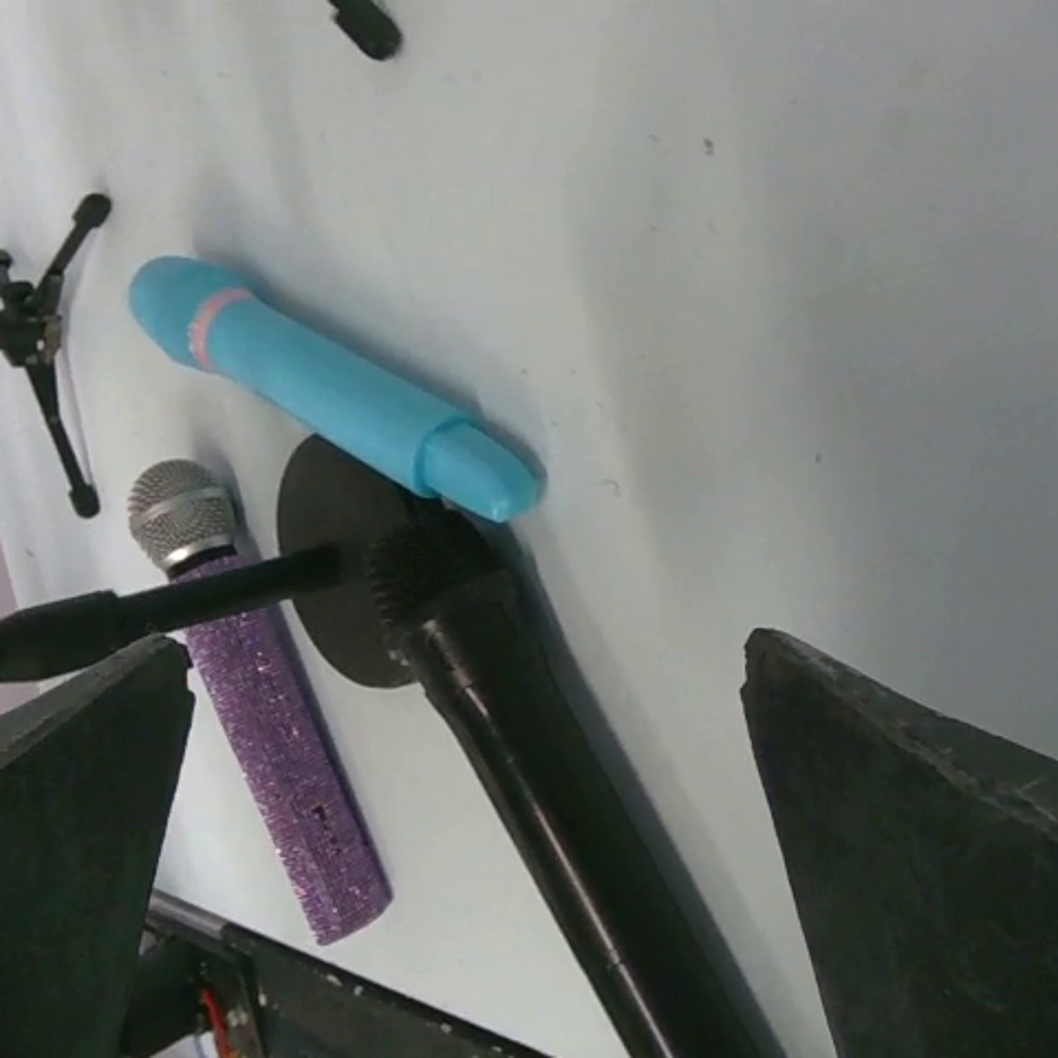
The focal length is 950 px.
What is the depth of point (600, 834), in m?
0.283
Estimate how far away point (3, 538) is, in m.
0.851
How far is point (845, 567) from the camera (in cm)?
23.3
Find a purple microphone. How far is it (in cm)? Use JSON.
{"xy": [179, 505], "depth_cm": 45.2}
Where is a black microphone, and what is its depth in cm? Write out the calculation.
Location: (466, 640)
Edge pixels: (508, 827), (608, 775)
Apparent size = sqrt((608 - 508)^2 + (827 - 775)^2) = 113 px
Real size ≈ 3.5 cm
Depth = focal length * real size / apparent size = 950 * 3.5 / 113 = 29.4 cm
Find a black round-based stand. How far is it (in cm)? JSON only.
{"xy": [342, 505], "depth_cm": 37.0}
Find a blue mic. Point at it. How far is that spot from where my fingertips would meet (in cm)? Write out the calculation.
Where the fingertips would meet: at (467, 642), depth ≈ 14.9 cm
Blue mic: at (225, 336), depth ≈ 37.8 cm
Forward = object depth - fingertip depth = 37.8 - 14.9 = 22.9 cm
Right of the fingertips ≈ -9.7 cm
Down from the fingertips ≈ -9.6 cm
Total distance = sqrt(forward^2 + right^2 + down^2) = sqrt(22.9^2 + (-9.7)^2 + (-9.6)^2) = 26.7 cm
